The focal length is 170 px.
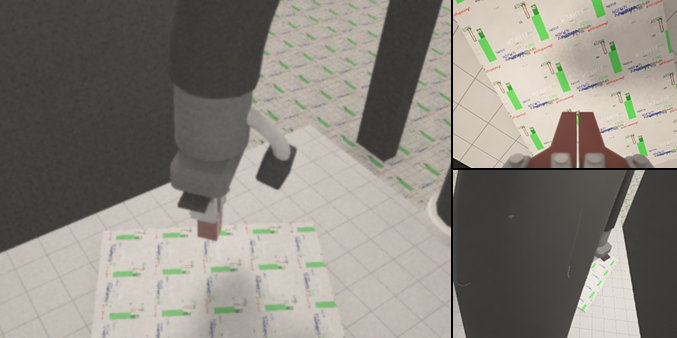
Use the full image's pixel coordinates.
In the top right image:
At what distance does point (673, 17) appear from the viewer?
5.94 inches

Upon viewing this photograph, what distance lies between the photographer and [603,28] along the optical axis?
14.8 cm

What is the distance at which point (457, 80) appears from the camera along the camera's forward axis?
176 mm

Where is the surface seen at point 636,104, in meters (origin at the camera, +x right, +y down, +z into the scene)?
(0.072, 0.021, 0.166)

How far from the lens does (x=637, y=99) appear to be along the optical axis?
0.16 m

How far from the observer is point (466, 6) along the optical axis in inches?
5.82

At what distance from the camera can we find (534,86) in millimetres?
165

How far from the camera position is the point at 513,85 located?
0.17 m

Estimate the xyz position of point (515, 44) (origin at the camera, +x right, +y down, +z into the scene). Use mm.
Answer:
(-44, -35, 155)

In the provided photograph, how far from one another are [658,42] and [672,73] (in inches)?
1.32

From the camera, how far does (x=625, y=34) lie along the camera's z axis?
0.15m

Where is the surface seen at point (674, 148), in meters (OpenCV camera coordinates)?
(0.121, 0.071, 0.179)

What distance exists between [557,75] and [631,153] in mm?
120

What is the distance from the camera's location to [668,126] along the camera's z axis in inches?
6.75
